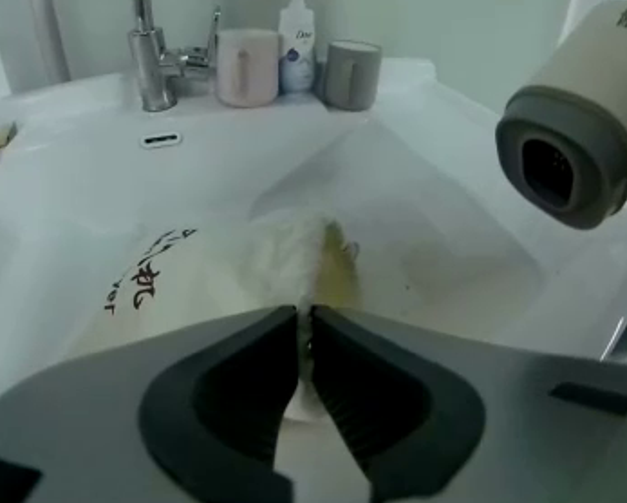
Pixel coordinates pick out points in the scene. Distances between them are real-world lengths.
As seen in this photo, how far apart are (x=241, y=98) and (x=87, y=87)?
0.245m

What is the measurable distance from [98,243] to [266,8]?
494 millimetres

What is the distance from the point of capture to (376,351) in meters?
0.081

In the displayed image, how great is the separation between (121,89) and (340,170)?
0.356 metres

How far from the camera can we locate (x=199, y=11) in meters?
0.334

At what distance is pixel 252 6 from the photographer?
35.5cm

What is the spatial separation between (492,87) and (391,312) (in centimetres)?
86.0

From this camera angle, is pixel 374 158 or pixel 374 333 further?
pixel 374 158

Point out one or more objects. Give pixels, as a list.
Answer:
- bag [190,281]

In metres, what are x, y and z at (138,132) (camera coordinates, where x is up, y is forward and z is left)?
(0.138, 0.280, 0.222)

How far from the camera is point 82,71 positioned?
0.340m

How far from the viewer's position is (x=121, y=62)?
0.356 metres

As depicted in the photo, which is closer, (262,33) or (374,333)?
(374,333)

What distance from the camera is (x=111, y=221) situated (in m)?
0.330

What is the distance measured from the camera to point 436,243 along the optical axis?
0.296 m

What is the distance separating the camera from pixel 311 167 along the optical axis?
0.391 m

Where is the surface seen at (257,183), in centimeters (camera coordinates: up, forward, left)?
(9.5, 37.6, 8.1)

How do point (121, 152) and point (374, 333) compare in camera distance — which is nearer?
point (374, 333)
